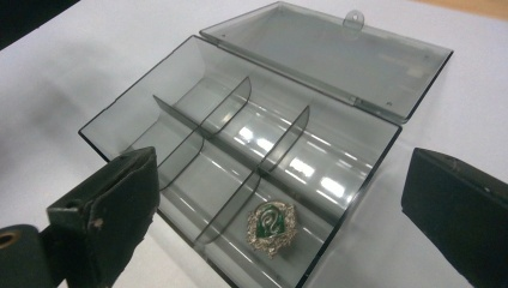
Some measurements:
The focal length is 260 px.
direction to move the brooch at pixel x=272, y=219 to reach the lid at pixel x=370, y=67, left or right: right
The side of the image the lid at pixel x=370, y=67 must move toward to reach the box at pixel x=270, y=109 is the left.
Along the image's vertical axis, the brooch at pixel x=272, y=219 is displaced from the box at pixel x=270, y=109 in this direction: down.
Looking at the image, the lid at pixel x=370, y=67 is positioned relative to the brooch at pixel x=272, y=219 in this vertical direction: up.
